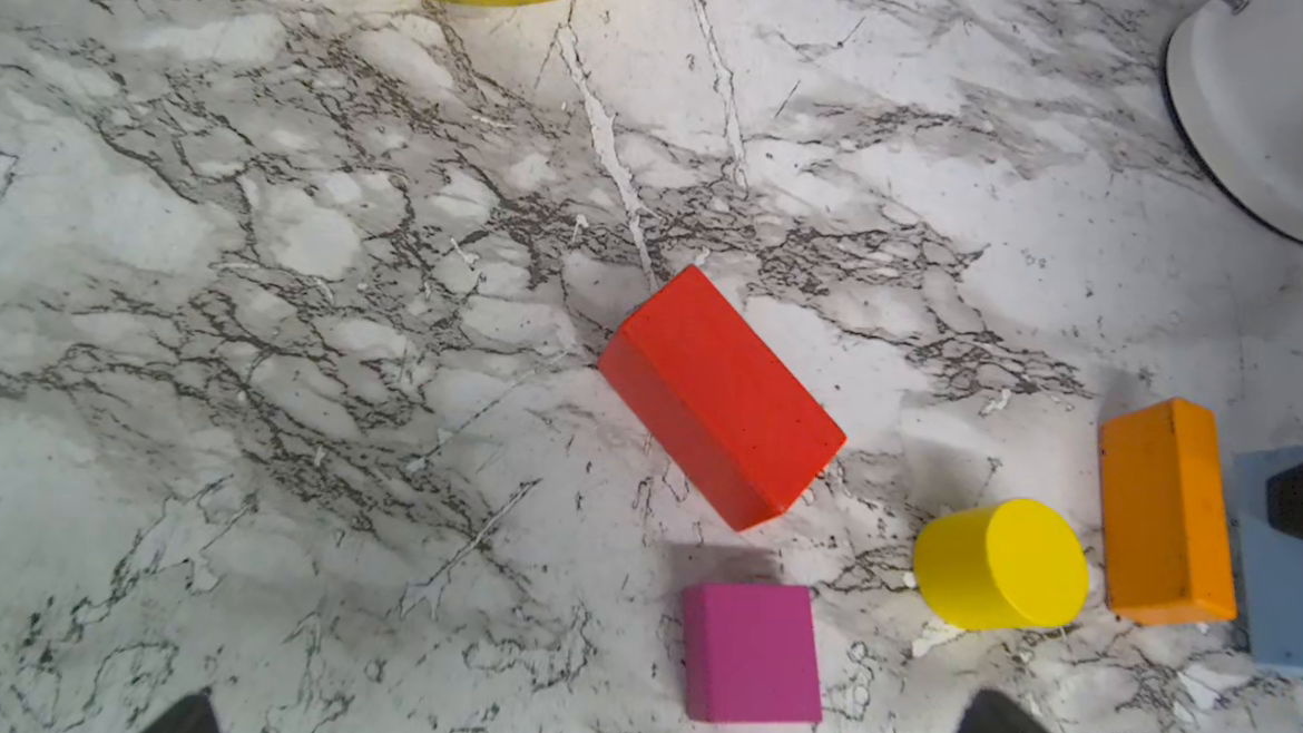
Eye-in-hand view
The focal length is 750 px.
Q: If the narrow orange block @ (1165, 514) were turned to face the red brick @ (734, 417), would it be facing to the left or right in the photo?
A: left
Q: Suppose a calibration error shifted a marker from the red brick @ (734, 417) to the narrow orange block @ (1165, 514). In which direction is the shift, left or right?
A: right
